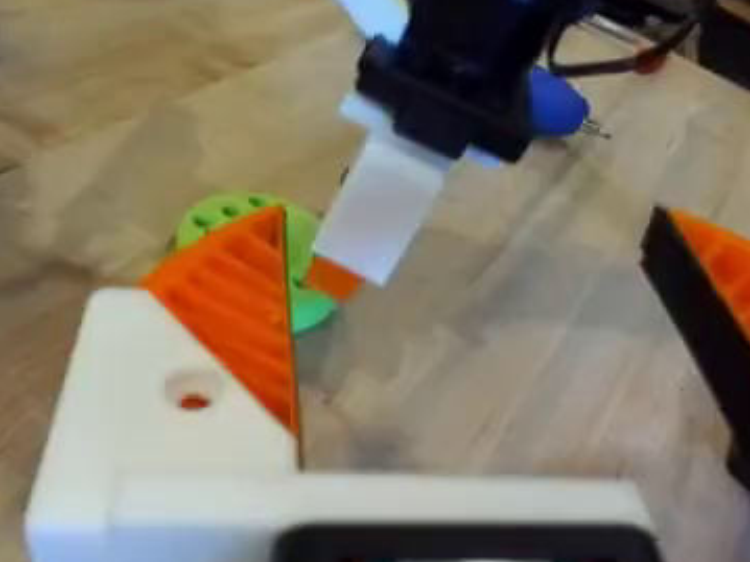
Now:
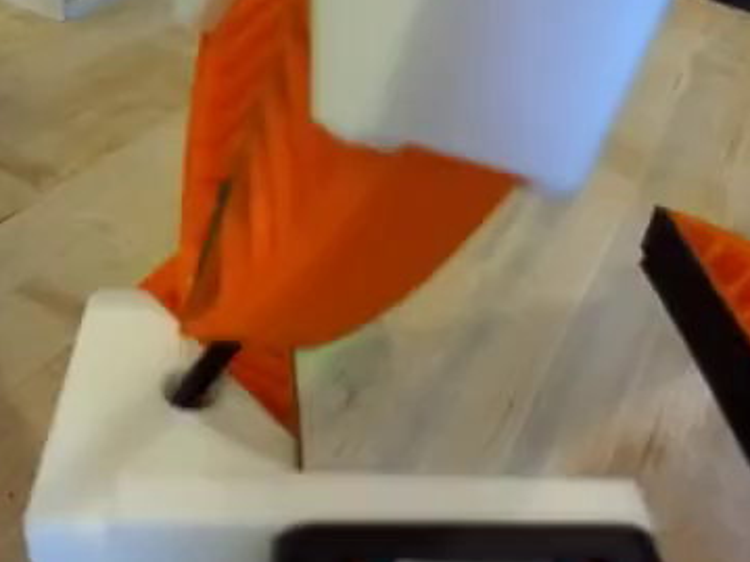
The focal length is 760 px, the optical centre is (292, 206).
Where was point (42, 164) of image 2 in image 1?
[47, 122]
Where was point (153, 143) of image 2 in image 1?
[159, 119]
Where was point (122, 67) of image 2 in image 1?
[135, 41]
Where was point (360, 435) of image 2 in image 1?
[336, 436]
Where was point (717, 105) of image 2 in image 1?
[705, 170]
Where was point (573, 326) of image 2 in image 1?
[551, 360]
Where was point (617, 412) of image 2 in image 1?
[586, 449]
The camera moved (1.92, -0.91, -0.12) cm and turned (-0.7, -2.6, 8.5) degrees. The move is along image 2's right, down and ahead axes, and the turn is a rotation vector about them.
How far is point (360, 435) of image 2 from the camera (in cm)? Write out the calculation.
Same point in image 1: (336, 436)
Lens distortion: small
With the camera's turn undone = (336, 436) rotated by (0.7, 2.6, -8.5) degrees = (403, 415)
Parallax in x = 403 - 360 = 43 px
Pixels from centre = 403 - 292 = 111 px
Depth = (focal length × move right - pixels from centre × move ahead) / parallax = (760 × 1.92 - 111 × (-0.12)) / 43 = (1459.2 - (-13.32)) / 43 = 1472.52 / 43 = 34.2 cm
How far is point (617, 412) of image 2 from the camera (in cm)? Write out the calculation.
Same point in image 1: (586, 449)
Lens distortion: small
With the camera's turn undone = (586, 449) rotated by (0.7, 2.6, -8.5) degrees = (658, 394)
Parallax in x = 658 - 617 = 41 px
Pixels from centre = 658 - 292 = 366 px
Depth = (focal length × move right - pixels from centre × move ahead) / parallax = (760 × 1.92 - 366 × (-0.12)) / 41 = (1459.2 - (-43.92)) / 41 = 1503.12 / 41 = 36.7 cm
